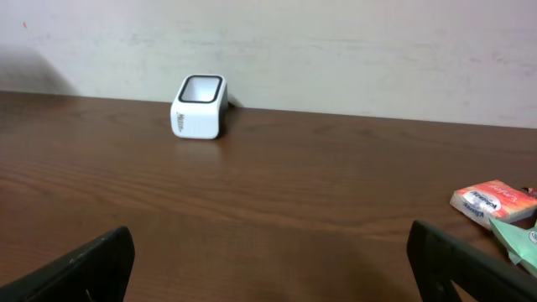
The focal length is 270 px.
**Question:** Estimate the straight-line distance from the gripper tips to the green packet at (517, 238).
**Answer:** 34.5cm.

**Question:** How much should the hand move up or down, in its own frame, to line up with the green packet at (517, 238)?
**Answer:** Down 13.9cm.

